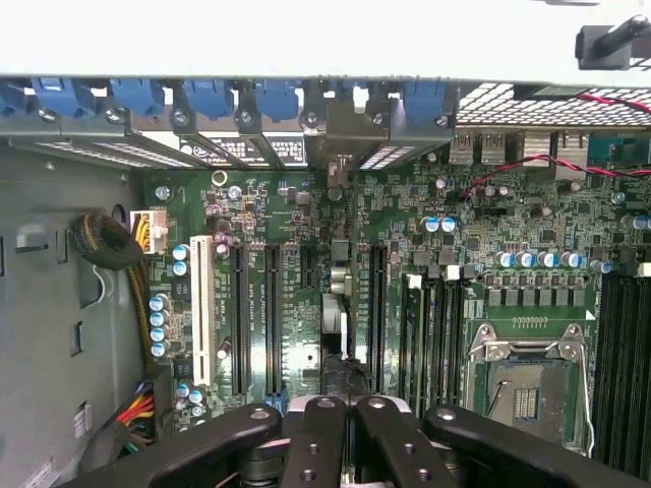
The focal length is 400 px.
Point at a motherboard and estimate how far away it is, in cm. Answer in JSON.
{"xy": [441, 282], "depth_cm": 23.7}
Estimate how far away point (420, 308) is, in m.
0.236
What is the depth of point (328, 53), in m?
0.082
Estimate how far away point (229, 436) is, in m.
0.090
